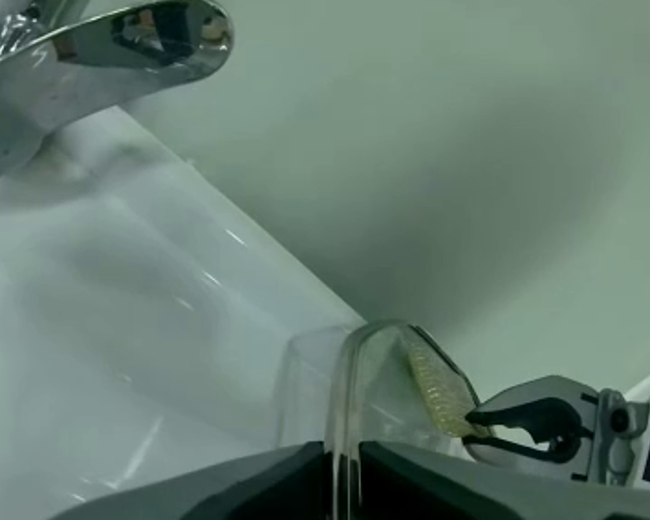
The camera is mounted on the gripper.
Q1. In this photo, does the point at column 99, row 141 lie less than 9 centimetres from the point the shot was taken from?
A1. No.

Q2. Could you work out the distance between the point at column 297, row 59 and the point at column 467, row 176? No need to be exact.
A2. 22 centimetres.

Q3. Range to the point at column 431, row 484? No need to be exact.
A3. 6 centimetres.

Q4. the camera and the point at column 297, row 59 less than 10 centimetres apart?
A4. No.

Q5. Estimate the camera's range to the point at column 467, row 176. No need to be exact.
A5. 30 centimetres.

